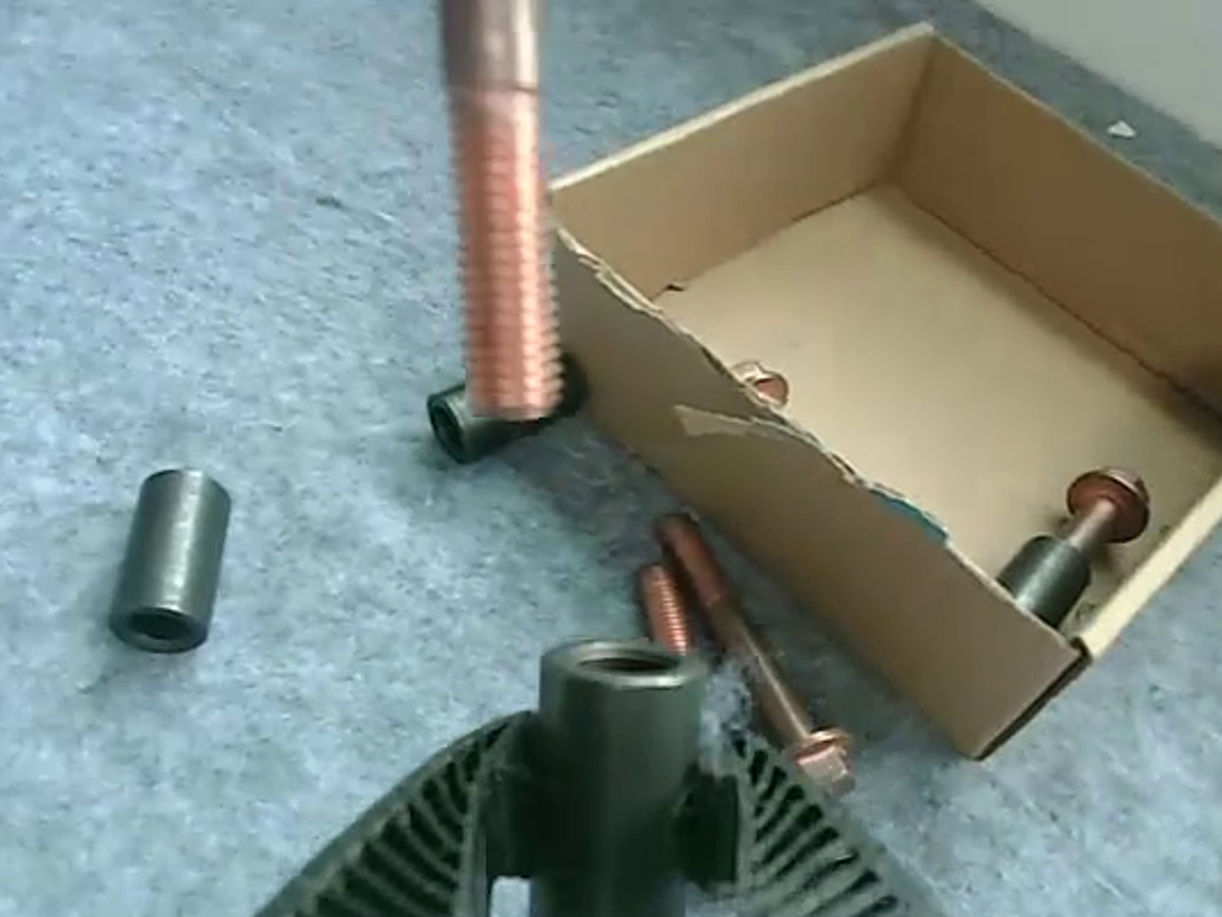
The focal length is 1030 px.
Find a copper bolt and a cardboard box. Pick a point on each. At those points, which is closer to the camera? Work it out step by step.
Copper bolt: pixel (494, 74), depth: about 9.0 cm
Cardboard box: pixel (998, 315), depth: about 31.6 cm
Compare the depths: 9.0 < 31.6
Closer to the camera: copper bolt
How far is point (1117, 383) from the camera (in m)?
0.307
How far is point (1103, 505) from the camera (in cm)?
25.7
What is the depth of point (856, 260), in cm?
31.9
